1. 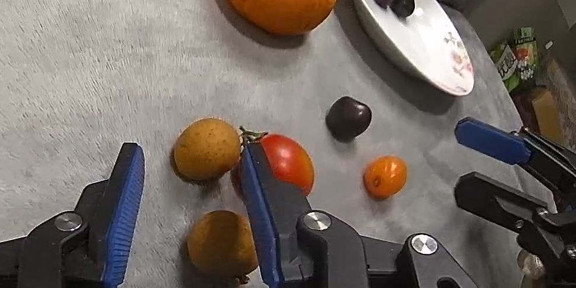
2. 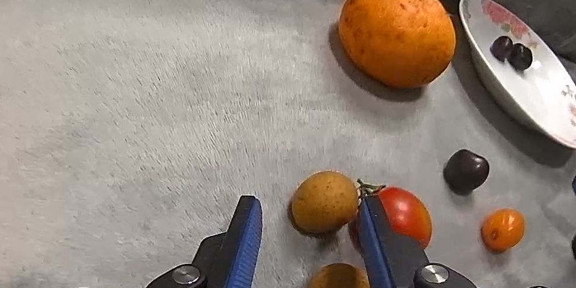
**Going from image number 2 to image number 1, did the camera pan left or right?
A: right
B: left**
A

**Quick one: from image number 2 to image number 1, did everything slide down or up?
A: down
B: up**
B

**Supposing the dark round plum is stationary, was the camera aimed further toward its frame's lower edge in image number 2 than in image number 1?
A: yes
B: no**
B

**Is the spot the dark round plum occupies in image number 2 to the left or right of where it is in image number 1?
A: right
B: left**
A

